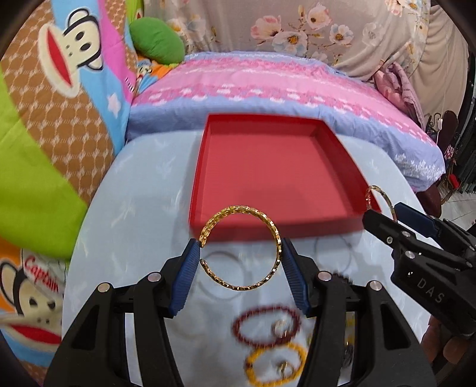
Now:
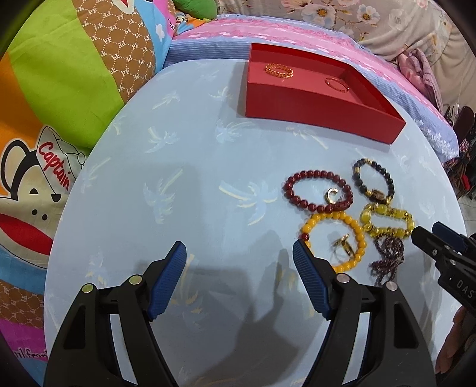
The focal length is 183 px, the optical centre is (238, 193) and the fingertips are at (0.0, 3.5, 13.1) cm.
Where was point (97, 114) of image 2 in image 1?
[64, 224]
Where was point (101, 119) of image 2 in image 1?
[69, 227]
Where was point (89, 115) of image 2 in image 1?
[57, 229]
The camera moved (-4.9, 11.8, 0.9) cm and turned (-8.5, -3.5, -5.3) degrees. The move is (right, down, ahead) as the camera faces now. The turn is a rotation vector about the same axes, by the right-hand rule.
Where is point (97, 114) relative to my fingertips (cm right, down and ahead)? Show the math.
In image 1: (64, 224)
Lens distortion: too large to triangulate
Depth ~ 19.5 cm
Right of the camera ~ -21.2 cm
Down from the camera ~ -11.8 cm
From the fingertips = (right, down, depth) - fingertips = (-21.2, -11.8, 19.5) - (0.0, 3.5, 13.1) = (-21.2, -15.3, 6.4) cm
Between the fingers? no
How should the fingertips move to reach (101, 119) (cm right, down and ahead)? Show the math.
In image 1: (69, 227)
Lens distortion: too large to triangulate
Depth ~ 20.5 cm
Right of the camera ~ -21.0 cm
Down from the camera ~ -11.3 cm
From the fingertips = (right, down, depth) - fingertips = (-21.0, -11.3, 20.5) - (0.0, 3.5, 13.1) = (-21.0, -14.8, 7.4) cm
Between the fingers? no
